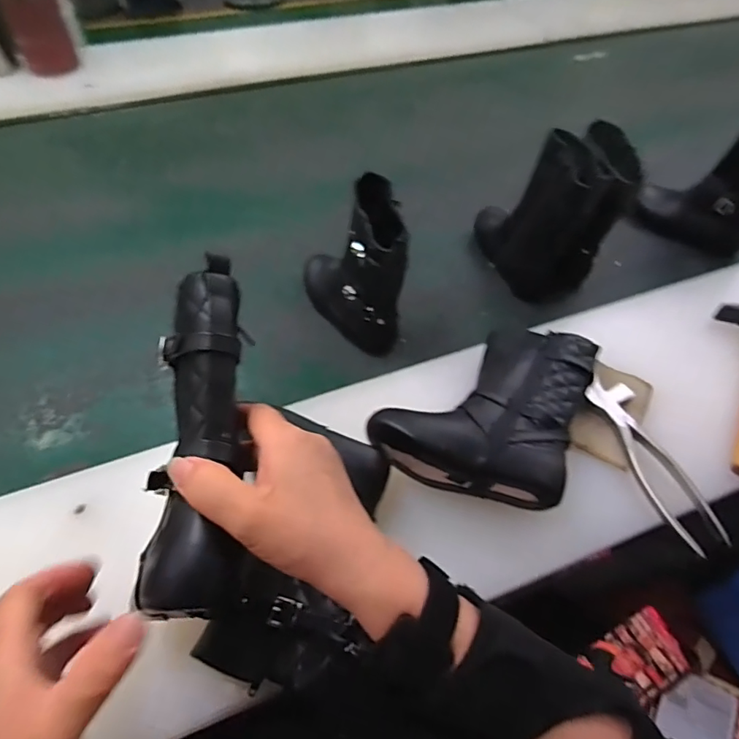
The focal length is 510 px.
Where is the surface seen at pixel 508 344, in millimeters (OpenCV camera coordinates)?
(152, -27, 553)

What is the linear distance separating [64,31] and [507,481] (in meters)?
1.20

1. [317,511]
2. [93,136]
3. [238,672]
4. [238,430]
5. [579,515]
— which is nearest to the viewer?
[317,511]

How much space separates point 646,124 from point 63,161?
4.083 ft

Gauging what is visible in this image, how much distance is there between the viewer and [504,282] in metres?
0.73

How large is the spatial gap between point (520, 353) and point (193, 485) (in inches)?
14.89

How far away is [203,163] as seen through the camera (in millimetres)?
920

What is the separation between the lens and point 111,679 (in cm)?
23.4

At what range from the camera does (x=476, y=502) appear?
0.48 metres

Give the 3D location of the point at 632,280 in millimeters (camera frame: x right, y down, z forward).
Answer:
(411, -139, 792)

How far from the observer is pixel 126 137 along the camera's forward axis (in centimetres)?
95.2

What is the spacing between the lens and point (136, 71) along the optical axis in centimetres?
111.3

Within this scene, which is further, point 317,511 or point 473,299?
point 473,299

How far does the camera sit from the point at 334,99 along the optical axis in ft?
3.27

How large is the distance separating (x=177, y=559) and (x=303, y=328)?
43.9 centimetres

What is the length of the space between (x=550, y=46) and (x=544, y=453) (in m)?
1.33

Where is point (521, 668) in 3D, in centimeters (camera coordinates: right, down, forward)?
(7.7, 15.1, 25.6)

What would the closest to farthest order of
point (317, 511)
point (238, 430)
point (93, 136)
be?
point (317, 511) → point (238, 430) → point (93, 136)

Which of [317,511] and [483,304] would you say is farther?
[483,304]

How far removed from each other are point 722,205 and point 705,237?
50 millimetres

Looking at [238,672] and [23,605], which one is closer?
[23,605]

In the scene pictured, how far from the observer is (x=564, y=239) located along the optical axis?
62.4cm

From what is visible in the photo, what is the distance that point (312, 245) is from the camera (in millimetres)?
778
